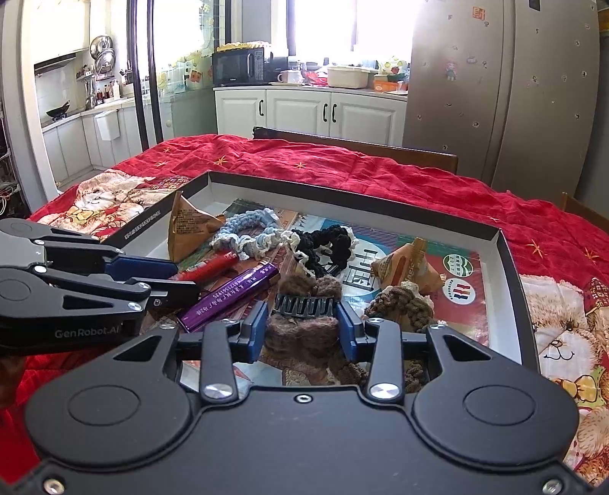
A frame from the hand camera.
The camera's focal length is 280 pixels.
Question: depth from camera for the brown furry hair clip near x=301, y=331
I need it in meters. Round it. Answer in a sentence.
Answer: From where the picture was taken, the brown furry hair clip near x=301, y=331 is about 0.14 m away.

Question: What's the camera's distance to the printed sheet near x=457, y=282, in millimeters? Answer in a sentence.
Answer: The printed sheet near x=457, y=282 lies at roughly 209 mm from the camera.

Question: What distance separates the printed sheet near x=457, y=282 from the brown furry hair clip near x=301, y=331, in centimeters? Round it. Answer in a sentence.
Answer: The distance from the printed sheet near x=457, y=282 to the brown furry hair clip near x=301, y=331 is 14 cm.

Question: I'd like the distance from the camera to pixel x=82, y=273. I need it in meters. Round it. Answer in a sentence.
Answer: The range from the camera to pixel x=82, y=273 is 0.15 m.

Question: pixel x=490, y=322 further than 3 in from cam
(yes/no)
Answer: Yes.

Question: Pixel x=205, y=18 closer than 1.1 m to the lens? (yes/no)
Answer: No.

